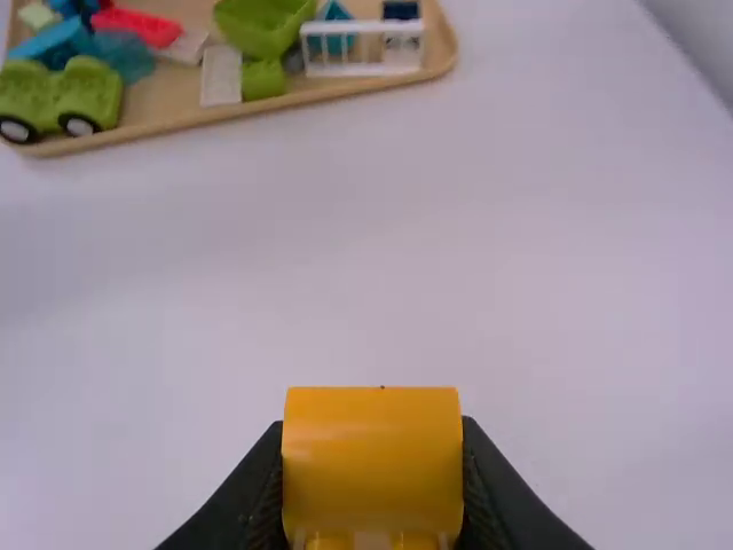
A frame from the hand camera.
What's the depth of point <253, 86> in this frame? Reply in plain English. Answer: The range from the camera to point <253, 86> is 13.7 inches.
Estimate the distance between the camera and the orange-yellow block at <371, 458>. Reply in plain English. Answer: Looking through the camera, the orange-yellow block at <371, 458> is about 2.8 inches away.
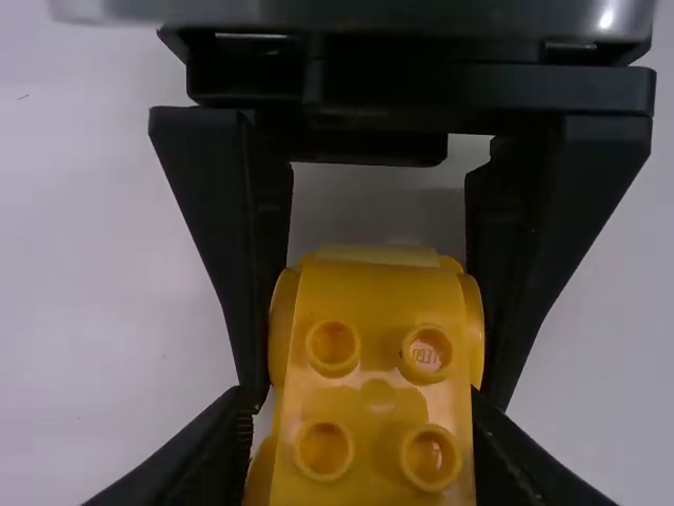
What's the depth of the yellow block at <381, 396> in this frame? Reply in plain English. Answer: The range from the camera to the yellow block at <381, 396> is 2.8 inches.
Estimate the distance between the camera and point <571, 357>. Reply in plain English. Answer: Looking through the camera, point <571, 357> is about 5.0 inches away.
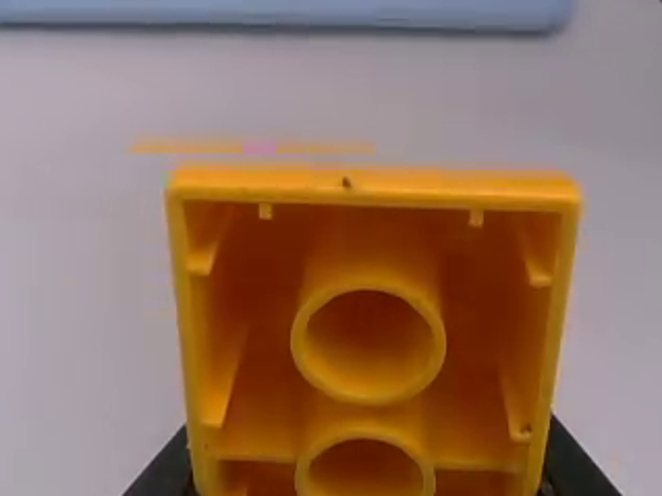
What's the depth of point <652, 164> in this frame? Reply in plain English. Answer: The range from the camera to point <652, 164> is 16.3 inches.
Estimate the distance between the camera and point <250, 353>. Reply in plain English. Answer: Looking through the camera, point <250, 353> is about 3.1 inches away.
